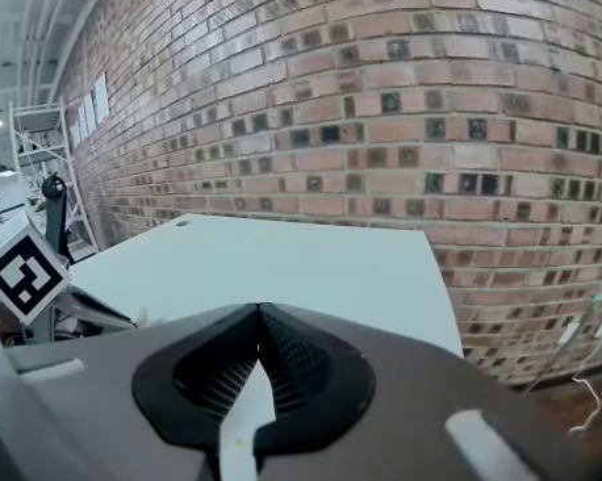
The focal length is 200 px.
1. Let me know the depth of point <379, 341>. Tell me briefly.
The camera is 79 mm from point <379, 341>.
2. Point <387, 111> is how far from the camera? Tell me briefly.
It's 377 mm away.
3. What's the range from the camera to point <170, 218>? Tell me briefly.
Somewhere near 795 mm.
